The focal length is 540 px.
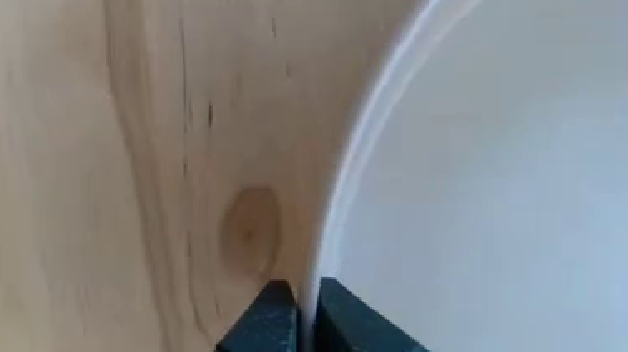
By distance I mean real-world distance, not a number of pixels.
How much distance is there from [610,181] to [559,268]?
0.085 ft

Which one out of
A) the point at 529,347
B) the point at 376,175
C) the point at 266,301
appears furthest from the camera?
the point at 529,347

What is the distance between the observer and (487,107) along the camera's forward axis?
0.456ft

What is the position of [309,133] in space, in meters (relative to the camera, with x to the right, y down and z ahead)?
(-0.002, -0.011, 0.144)

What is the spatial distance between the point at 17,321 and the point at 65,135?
55 millimetres

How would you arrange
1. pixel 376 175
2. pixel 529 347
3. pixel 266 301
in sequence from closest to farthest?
pixel 266 301
pixel 376 175
pixel 529 347

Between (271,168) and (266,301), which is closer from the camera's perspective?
(266,301)

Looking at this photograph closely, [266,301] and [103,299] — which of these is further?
[103,299]

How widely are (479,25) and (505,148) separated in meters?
0.03

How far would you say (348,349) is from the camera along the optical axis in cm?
7.6

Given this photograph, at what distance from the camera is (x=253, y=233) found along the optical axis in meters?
0.14

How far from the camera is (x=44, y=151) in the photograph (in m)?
0.14

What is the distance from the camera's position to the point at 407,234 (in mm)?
136

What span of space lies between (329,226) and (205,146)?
0.04 meters

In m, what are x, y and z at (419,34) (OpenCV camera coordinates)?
(0.023, -0.032, 0.128)

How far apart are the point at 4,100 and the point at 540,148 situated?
139 millimetres

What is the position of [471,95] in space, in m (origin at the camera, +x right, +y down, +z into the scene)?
(0.037, -0.019, 0.137)

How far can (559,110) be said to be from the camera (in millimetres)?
144

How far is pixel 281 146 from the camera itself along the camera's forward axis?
14.3 centimetres

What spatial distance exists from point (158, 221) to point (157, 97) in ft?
0.11

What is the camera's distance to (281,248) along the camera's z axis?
0.15 m

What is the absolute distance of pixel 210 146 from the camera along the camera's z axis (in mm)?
141

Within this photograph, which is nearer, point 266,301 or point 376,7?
point 266,301
